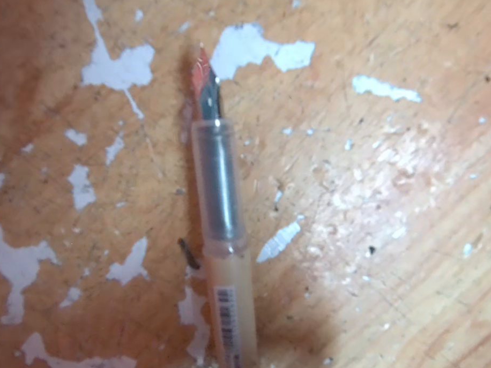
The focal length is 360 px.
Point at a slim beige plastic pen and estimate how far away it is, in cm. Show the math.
Position in the image: (226, 247)
Endpoints: (208, 285), (251, 280)
Size in the image = sqrt((251 - 208)**2 + (285 - 280)**2) = 43 px
Real size ~ 1.1 cm
Distance from the camera = focal length * real size / size in the image = 360 * 1.1 / 43 = 9.2 cm
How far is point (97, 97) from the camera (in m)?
0.09
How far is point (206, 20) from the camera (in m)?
0.09
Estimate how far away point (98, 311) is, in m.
0.10
